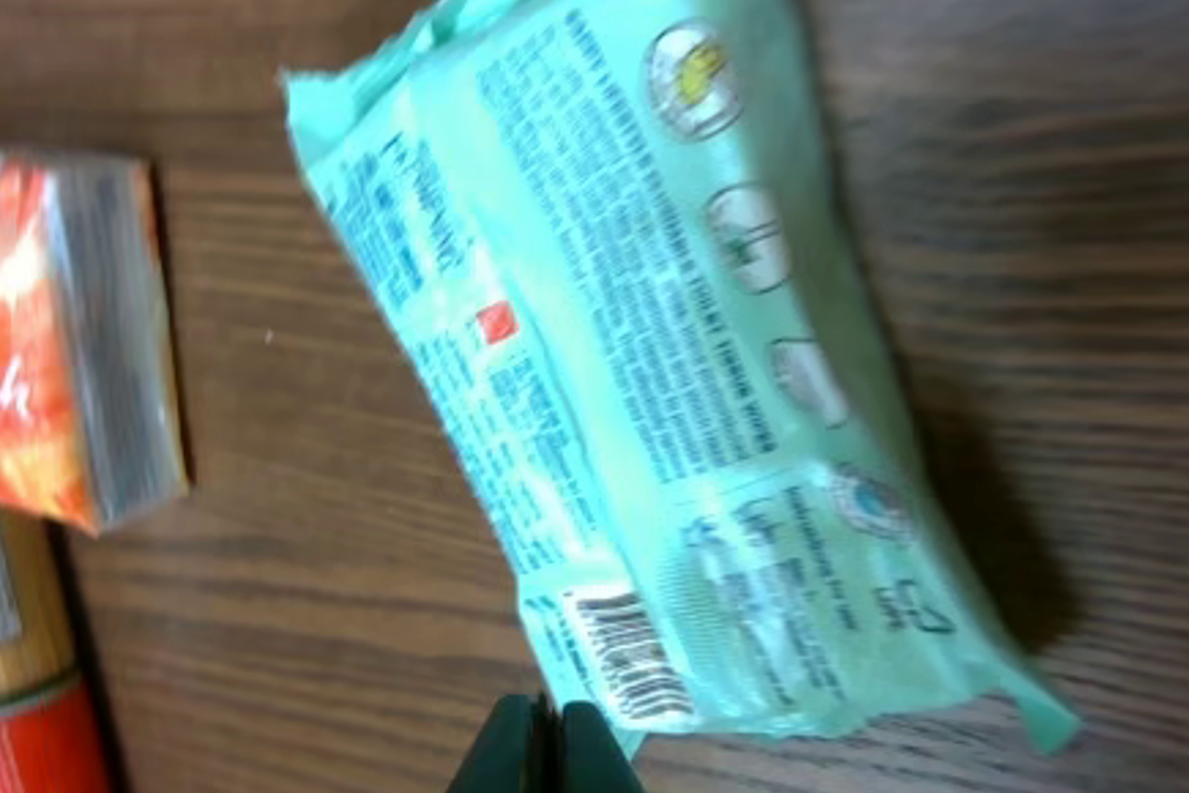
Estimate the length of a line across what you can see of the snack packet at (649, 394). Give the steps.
Actual size ≈ 6.4 cm
Edges: (465, 467), (867, 309)
Size in the image = √((867 - 465)² + (467 - 309)²) = 432 px
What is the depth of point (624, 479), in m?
0.124
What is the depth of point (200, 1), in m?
0.162
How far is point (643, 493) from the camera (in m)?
0.123
